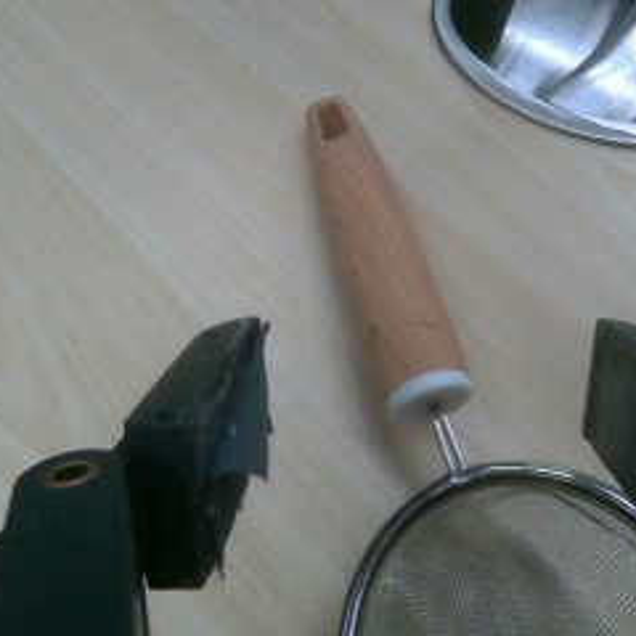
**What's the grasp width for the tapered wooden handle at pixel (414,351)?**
Close to 2.1cm.

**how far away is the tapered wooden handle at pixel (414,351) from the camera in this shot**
I'd say 13.2cm.

